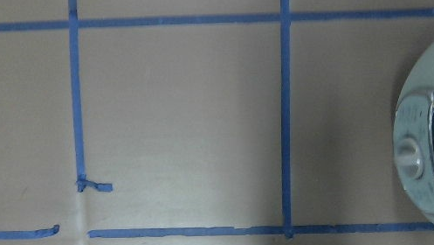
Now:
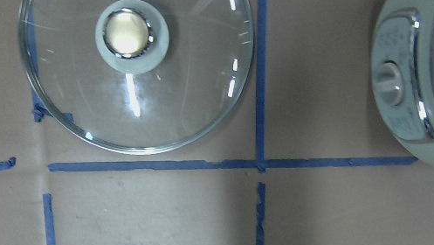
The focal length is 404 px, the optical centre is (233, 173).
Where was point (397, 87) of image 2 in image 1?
[417, 162]
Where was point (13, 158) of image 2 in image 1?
[57, 226]
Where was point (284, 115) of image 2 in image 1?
[310, 183]
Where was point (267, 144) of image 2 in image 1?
[294, 211]
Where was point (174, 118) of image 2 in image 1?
[205, 187]
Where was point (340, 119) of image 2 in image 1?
[365, 186]
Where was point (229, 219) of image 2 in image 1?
out of view
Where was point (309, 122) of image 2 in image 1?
[335, 189]
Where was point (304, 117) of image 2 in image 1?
[329, 185]
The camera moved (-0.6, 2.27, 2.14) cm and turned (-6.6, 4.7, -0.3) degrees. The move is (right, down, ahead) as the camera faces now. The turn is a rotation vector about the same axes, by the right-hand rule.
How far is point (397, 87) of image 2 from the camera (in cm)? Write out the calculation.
Same point in image 1: (417, 162)
Lens distortion: small
With the camera's turn undone = (417, 162) rotated by (6.6, -4.7, 0.3) degrees = (380, 117)
Shift in y = 117 - 87 = 30 px
Pixels from centre = 117 - 173 = -56 px
Depth = (focal length × move down - pixels from centre × move ahead) / shift = (404 × 2.27 - (-56) × 2.14) / 30 = (917.08 - (-119.84)) / 30 = 1036.92 / 30 = 34.6 cm
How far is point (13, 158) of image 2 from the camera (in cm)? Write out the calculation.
Same point in image 1: (57, 226)
Lens distortion: small
With the camera's turn undone = (57, 226) rotated by (6.6, -4.7, 0.3) degrees = (18, 179)
Shift in y = 179 - 158 = 21 px
Pixels from centre = 179 - 173 = 6 px
Depth = (focal length × move down - pixels from centre × move ahead) / shift = (404 × 2.27 - 6 × 2.14) / 21 = (917.08 - 12.84) / 21 = 904.24 / 21 = 43.1 cm
